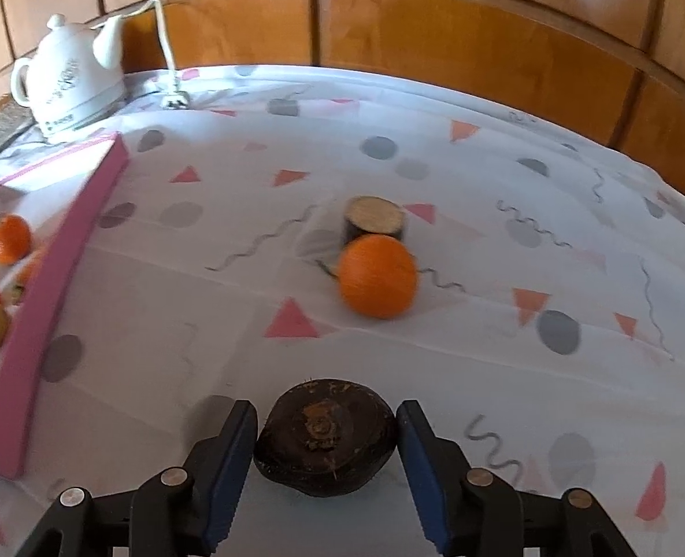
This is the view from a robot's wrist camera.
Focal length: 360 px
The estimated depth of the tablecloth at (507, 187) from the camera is 27 cm.
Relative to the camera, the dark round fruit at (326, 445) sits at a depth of 10 cm.
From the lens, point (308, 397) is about 11 cm away.
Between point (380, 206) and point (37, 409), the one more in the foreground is point (37, 409).
